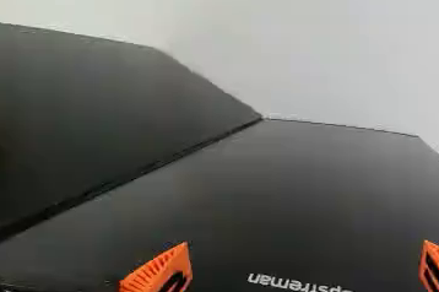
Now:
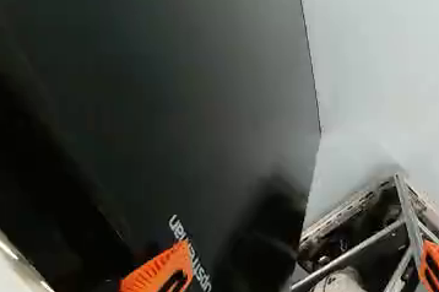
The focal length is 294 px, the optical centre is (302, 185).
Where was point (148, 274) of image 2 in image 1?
on the gripper
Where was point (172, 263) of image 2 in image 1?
on the gripper
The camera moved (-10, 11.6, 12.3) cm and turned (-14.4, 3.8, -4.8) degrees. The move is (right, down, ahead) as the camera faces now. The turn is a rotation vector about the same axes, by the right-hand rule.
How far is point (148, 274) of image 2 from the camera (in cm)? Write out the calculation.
Match in image 1: it moves with the camera, so can't triangulate
Depth ≈ 14.2 cm
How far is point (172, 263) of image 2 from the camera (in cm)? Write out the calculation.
Match in image 1: it moves with the camera, so can't triangulate
Depth ≈ 16.2 cm
